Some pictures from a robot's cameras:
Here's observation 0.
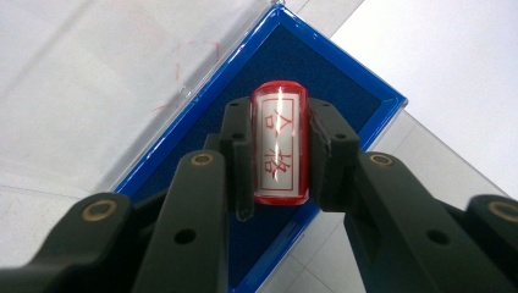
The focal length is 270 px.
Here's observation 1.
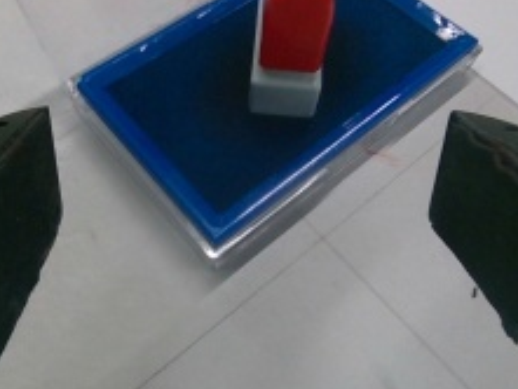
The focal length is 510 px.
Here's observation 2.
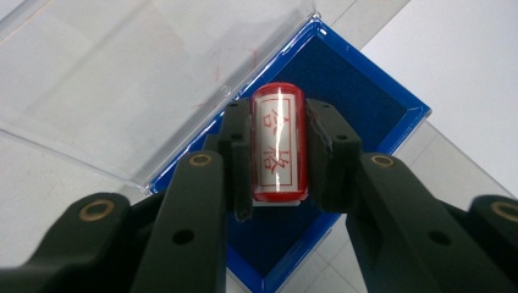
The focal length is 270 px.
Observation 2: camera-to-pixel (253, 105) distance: 110 millimetres
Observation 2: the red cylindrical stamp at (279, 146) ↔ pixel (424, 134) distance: 105 millimetres
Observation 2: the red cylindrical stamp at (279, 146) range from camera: 102 millimetres
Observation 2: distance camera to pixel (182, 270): 47 millimetres
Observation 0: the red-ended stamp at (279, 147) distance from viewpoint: 101 millimetres
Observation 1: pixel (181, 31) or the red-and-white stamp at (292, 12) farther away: pixel (181, 31)
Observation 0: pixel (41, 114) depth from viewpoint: 148 millimetres
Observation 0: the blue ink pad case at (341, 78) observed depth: 134 millimetres
